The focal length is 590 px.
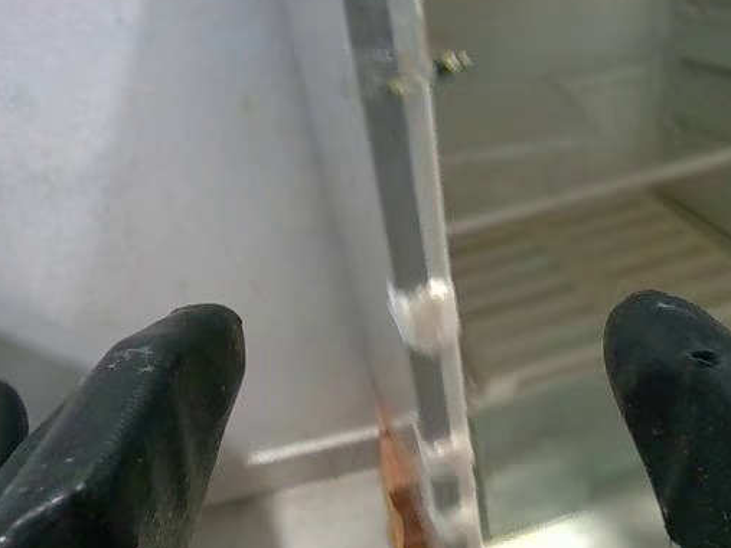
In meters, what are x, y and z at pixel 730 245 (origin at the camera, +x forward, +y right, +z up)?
(0.550, 0.356, 0.028)

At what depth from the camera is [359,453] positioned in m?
0.971

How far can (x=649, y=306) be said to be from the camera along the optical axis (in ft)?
0.289

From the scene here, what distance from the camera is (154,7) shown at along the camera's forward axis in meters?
0.628

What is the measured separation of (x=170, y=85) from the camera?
0.669 meters

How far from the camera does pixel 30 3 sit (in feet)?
2.023

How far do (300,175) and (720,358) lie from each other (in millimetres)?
691

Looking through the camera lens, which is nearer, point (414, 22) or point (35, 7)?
point (414, 22)

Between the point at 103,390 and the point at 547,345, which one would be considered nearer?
the point at 103,390

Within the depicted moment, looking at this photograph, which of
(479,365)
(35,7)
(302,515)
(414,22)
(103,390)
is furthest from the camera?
(302,515)

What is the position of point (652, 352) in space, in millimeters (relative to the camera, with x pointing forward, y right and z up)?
(80, 41, -11)

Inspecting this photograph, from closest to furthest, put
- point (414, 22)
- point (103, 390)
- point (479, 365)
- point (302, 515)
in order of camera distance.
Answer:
point (103, 390), point (414, 22), point (479, 365), point (302, 515)

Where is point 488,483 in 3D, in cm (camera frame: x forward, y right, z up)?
(55.4, 12.0, -20.6)

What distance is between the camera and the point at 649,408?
8.0 cm

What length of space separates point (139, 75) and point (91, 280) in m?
0.282

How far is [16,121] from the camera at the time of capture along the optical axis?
0.673 metres

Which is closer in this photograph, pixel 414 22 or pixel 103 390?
pixel 103 390

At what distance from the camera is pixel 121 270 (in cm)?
77.8

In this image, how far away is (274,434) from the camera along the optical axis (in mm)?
943

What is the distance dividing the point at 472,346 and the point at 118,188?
480 millimetres

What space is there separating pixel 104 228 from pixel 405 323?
0.555 meters

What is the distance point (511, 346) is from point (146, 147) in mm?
484
